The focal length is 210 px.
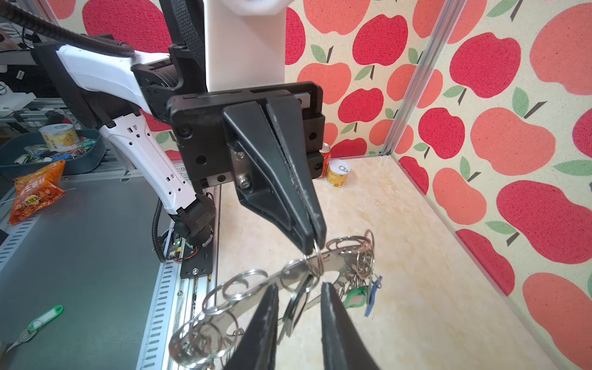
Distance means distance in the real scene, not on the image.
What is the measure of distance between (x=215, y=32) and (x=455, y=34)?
81.3 centimetres

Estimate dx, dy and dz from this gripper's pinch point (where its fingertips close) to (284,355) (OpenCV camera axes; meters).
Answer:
(-0.029, 0.284, 0.319)

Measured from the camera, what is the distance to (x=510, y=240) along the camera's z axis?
1.786 feet

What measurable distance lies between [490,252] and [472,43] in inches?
22.18

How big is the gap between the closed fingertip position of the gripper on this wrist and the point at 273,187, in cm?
4.7

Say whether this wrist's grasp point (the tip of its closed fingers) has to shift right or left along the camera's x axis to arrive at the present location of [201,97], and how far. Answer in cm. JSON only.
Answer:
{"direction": "left", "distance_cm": 5.6}

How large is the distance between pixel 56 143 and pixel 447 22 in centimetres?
126.4

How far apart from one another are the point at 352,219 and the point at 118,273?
623 mm

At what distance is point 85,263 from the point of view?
49.3 cm

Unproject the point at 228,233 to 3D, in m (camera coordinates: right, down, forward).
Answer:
(-0.199, 0.150, 0.583)

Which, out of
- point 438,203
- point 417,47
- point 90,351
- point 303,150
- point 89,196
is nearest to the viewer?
point 303,150

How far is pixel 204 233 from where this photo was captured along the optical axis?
1.750 ft

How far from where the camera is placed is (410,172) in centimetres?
85.4

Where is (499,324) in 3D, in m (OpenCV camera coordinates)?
(0.473, 0.329, 0.490)

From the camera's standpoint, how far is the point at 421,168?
80.1 centimetres

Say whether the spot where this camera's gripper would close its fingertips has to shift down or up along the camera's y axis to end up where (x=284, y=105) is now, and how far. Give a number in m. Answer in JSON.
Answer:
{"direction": "up", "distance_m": 0.088}

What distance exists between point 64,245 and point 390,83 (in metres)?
1.061

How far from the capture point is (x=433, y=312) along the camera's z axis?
0.495m

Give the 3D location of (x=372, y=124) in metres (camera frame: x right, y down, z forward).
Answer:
(0.301, -0.201, 0.856)

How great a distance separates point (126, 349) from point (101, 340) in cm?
5.4

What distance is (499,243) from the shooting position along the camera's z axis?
0.568m

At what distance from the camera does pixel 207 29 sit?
10.7 cm

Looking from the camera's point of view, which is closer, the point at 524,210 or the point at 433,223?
the point at 524,210

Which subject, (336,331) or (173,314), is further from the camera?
(173,314)

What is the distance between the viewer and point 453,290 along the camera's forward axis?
0.534 m

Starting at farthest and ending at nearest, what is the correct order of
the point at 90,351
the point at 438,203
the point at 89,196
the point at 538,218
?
the point at 438,203, the point at 89,196, the point at 538,218, the point at 90,351

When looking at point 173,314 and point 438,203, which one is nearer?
point 173,314
